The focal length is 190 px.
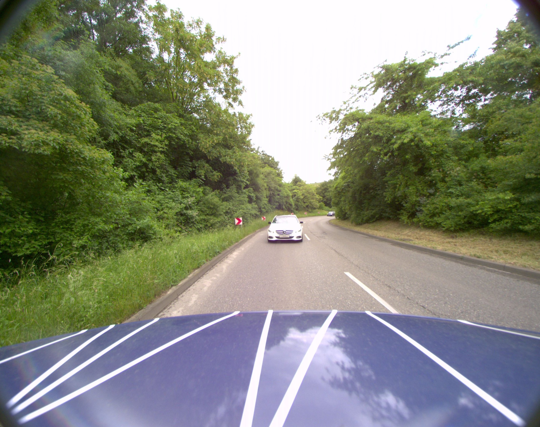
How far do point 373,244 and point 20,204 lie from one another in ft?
37.4

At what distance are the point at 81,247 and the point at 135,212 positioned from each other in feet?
7.99

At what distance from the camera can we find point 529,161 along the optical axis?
5135 millimetres

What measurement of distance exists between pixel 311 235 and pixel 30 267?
12.4 meters

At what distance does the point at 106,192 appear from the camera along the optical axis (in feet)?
15.1

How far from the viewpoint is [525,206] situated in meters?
5.50

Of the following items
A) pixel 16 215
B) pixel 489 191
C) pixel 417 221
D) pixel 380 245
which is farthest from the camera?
pixel 417 221

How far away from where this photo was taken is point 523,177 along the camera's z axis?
5.71 meters

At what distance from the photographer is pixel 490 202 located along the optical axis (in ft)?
20.1

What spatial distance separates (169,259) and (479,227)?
36.6ft

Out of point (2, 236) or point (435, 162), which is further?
point (435, 162)

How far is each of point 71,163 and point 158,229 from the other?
485cm

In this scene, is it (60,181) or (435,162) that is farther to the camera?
(435,162)

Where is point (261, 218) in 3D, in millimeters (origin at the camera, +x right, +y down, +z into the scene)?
(-1329, 377, 27760)

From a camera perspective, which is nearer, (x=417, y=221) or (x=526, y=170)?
(x=526, y=170)

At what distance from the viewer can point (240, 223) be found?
13.5 metres

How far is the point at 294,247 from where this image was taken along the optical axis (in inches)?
366

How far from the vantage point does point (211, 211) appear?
462 inches

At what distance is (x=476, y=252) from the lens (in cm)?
651

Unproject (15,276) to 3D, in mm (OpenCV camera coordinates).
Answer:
(-4854, 1155, 3605)

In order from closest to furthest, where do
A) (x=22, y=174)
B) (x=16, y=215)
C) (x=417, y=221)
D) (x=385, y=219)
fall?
1. (x=16, y=215)
2. (x=22, y=174)
3. (x=417, y=221)
4. (x=385, y=219)

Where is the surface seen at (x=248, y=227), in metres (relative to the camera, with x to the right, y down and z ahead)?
(-1.71, 0.92, 14.62)

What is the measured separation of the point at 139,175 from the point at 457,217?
44.9 ft
